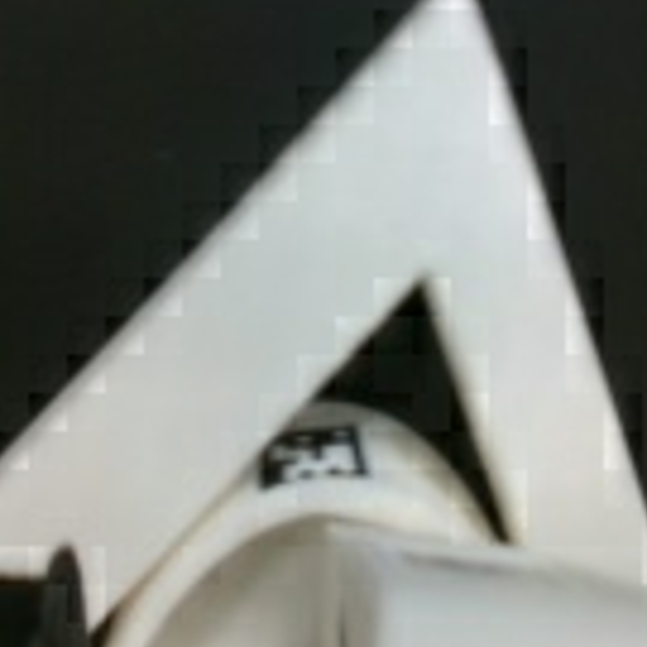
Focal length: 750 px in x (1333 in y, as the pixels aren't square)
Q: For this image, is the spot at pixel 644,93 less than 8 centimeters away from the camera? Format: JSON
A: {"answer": false}
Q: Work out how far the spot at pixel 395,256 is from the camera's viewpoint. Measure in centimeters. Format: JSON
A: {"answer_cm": 13.0}
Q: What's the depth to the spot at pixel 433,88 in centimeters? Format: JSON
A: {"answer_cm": 12.8}
